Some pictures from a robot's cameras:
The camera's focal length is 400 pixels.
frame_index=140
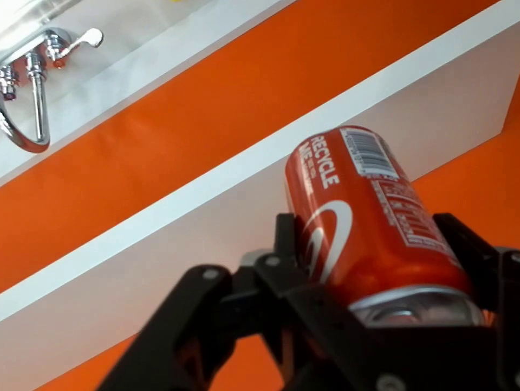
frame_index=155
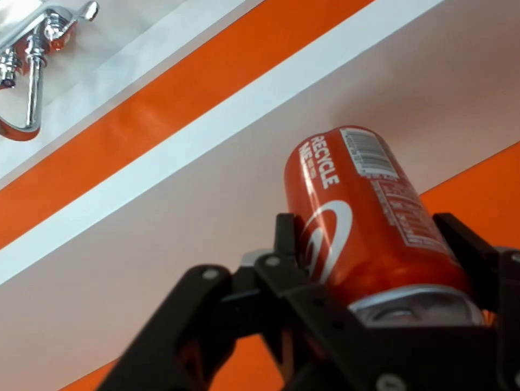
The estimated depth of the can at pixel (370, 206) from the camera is 13.7 cm.
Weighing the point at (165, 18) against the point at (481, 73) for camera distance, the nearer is the point at (481, 73).
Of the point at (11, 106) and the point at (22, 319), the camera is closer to the point at (22, 319).
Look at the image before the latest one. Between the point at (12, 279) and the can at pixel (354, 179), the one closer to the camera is the can at pixel (354, 179).
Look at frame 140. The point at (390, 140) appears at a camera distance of 36.3 cm.
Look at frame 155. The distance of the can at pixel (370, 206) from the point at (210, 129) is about 11.6 cm.
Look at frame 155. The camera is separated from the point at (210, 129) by 22.3 cm.
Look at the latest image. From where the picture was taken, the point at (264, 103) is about 21.1 cm away.
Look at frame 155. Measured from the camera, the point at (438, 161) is 30.4 cm away.
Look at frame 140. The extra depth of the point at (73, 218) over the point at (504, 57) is 38.2 cm.
